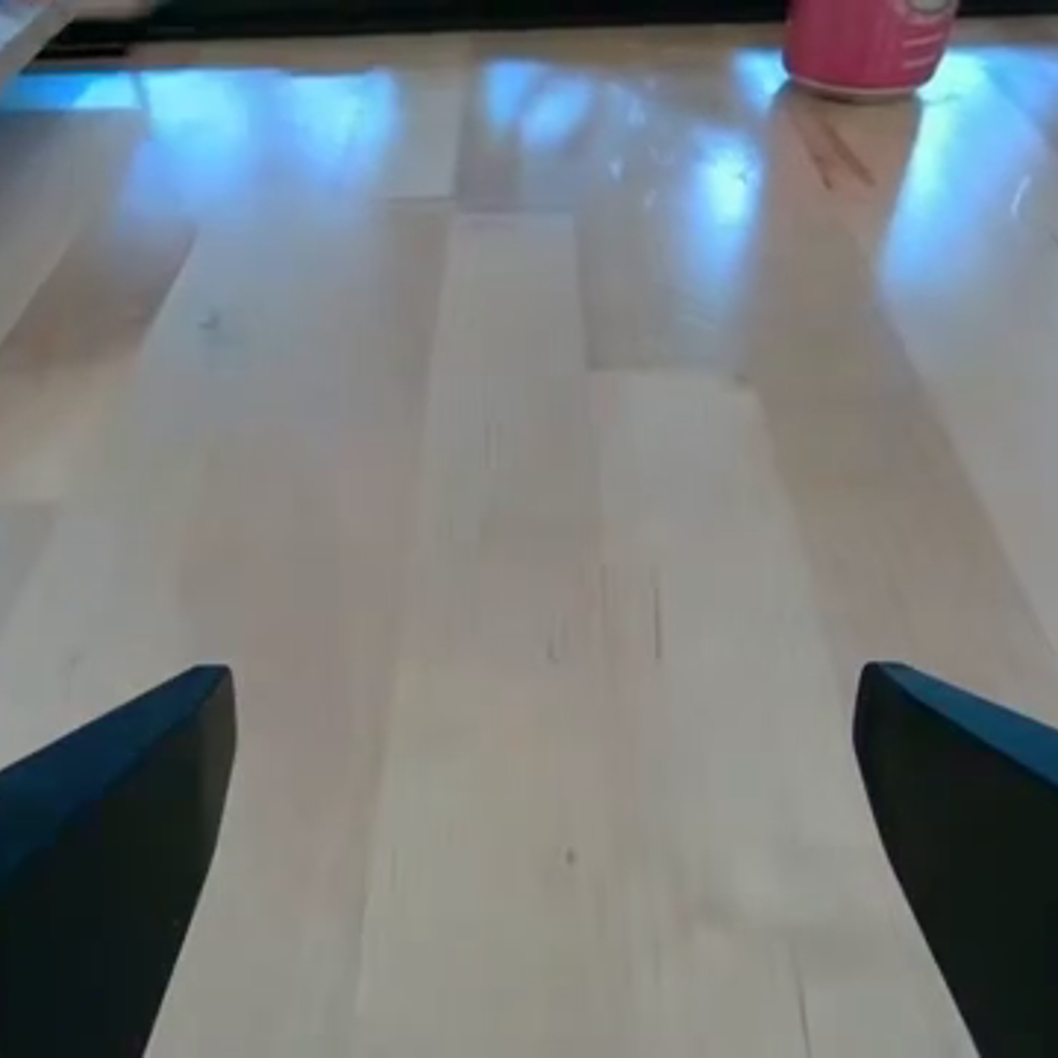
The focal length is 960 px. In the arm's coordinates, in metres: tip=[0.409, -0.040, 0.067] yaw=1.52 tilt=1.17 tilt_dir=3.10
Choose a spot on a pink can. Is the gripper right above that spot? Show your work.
Pink can: pixel (865, 45)
Spot straight below the gripper: (516, 981)
Offset right in the image ≈ 0.162 m
Offset up in the image ≈ 0.352 m
Image right, in the arm's axes = (cos(yaw), sin(yaw)) = (cos(1.52), sin(1.52)) = (0.051, 0.999)
Image up, in the arm's axes = (-sin(yaw), cos(yaw)) = (-0.999, 0.051)
Move = offset right · image right + offset up · image up = 0.162 · (0.051, 0.999) + 0.352 · (-0.999, 0.051) = (-0.343, 0.180) m
New position = tip + move = (0.409, -0.040) + (-0.343, 0.180) = (0.066, 0.140) m
Length of the move = √((-0.343)² + 0.180²) = 0.387 m
Lined up (within 0.02 m)? 0.387 ≥ 0.02, so no
